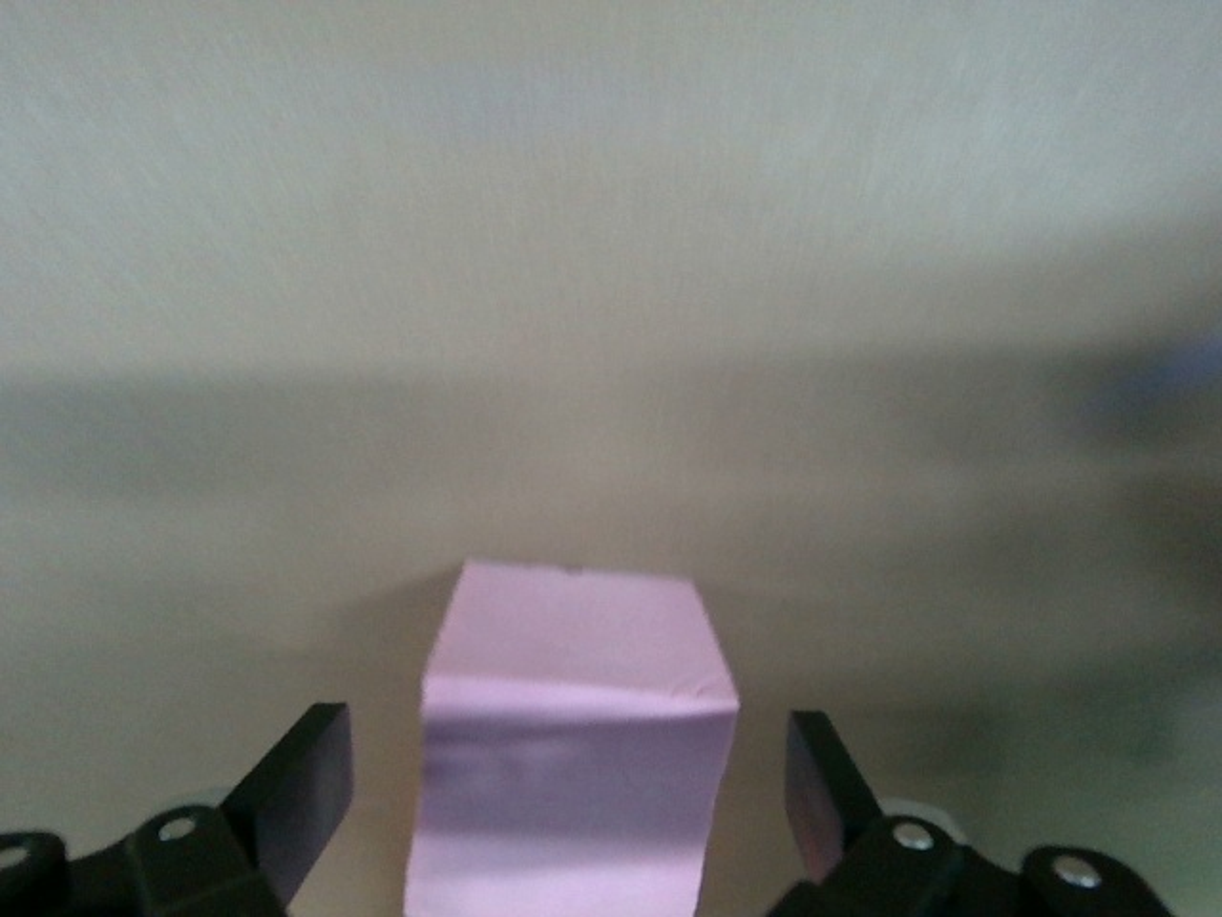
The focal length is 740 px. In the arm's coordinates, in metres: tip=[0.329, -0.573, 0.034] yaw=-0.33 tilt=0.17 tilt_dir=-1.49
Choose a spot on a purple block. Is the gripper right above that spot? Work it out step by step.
Purple block: at (583, 698)
Spot straight below the gripper: (570, 746)
Gap right in the image ≈ 0.003 m
Gap up in the image ≈ 0.022 m
Image right, in the arm's axes = (cos(yaw), sin(yaw)) = (cos(-0.33), sin(-0.33)) = (0.946, -0.324)
Image up, in the arm's axes = (-sin(yaw), cos(yaw)) = (0.324, 0.946)
Move = gap right × image right + gap up × image up = 0.003 × (0.946, -0.324) + 0.022 × (0.324, 0.946) = (0.010, 0.020) m
New position = tip + move = (0.329, -0.573) + (0.010, 0.020) = (0.339, -0.553) m
Distance to move = √(0.010² + 0.020²) = 0.022 m
Lined up (within 0.02 m)? 0.022 ≥ 0.02, so no
